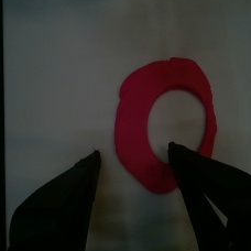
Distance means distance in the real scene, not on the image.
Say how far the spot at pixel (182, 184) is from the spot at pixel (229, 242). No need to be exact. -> 5 centimetres
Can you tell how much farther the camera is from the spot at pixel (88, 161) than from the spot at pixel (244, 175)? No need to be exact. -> 4 centimetres
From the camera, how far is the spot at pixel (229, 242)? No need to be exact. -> 7 centimetres
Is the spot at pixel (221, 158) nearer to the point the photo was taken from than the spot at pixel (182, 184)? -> no
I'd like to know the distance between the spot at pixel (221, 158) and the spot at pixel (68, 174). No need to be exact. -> 13 centimetres
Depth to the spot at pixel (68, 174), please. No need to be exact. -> 10 centimetres
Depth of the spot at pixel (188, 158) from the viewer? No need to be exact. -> 11 centimetres
